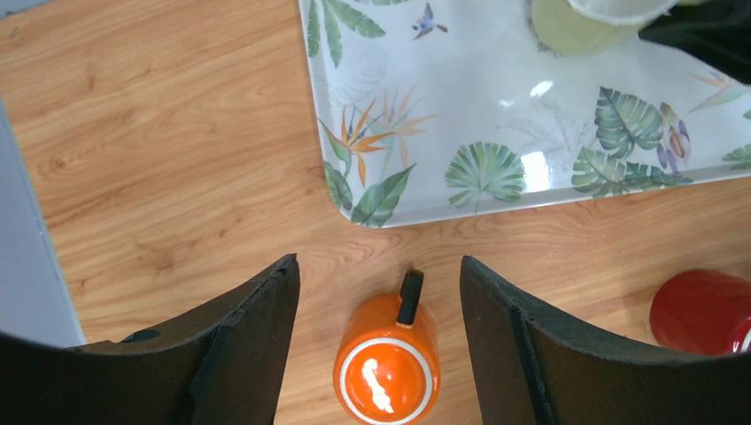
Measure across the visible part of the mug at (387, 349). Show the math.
Actual size ≈ 7.7 cm
Edges: (336, 356), (436, 344)
Size in the image = √((436 − 336)² + (356 − 344)²) = 101 px
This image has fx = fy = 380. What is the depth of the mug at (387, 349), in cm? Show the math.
Distance from the camera = focal length × actual size / size in the image = 380 × 7.7 / 101 = 29.0 cm
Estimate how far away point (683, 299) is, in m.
0.322
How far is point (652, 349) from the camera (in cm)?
7.0
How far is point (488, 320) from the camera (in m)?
0.109
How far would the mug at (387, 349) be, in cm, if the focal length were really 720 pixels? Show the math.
Distance from the camera = focal length × actual size / size in the image = 720 × 7.7 / 101 = 54.9 cm
